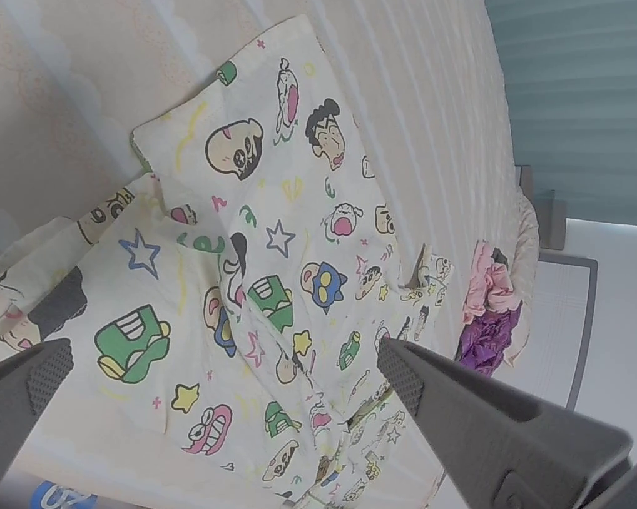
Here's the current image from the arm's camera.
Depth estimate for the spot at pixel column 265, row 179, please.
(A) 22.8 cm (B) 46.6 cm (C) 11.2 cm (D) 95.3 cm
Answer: A
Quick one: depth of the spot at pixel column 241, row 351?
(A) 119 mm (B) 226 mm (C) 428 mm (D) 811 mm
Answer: B
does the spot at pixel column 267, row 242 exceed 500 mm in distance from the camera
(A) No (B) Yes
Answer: A
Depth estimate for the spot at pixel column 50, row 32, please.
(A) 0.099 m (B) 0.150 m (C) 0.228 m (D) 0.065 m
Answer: A
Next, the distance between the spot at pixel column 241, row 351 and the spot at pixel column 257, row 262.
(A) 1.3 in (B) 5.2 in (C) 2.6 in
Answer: C
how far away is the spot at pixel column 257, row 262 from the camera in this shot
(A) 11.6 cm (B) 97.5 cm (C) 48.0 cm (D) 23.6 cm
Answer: D
